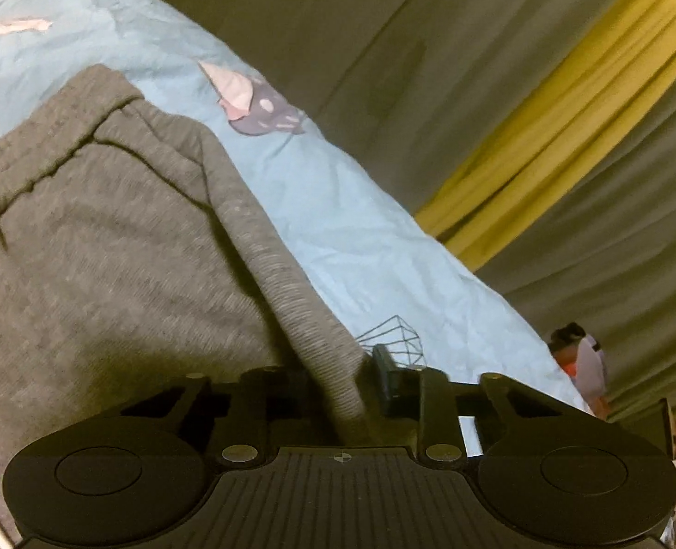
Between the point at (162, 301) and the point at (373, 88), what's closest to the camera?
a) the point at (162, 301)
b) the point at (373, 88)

a

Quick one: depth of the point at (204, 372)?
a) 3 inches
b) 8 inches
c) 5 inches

c

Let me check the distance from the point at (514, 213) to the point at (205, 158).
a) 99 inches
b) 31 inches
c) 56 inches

b

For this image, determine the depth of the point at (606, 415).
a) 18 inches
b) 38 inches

b

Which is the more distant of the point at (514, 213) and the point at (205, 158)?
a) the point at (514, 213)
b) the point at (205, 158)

a

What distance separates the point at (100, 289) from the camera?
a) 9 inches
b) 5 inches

b

